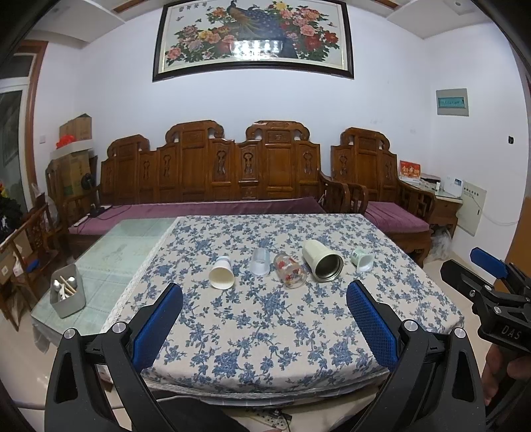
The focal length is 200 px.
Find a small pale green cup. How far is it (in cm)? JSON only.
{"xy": [362, 259], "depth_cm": 57.7}
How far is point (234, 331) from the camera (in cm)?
40.0
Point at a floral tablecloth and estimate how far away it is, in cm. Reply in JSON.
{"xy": [265, 332], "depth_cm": 39.9}
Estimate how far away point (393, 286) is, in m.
0.507
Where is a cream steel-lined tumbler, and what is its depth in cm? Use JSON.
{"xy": [322, 260], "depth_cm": 57.4}
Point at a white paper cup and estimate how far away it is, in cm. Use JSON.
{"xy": [222, 274], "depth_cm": 51.8}
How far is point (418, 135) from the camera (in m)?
1.517
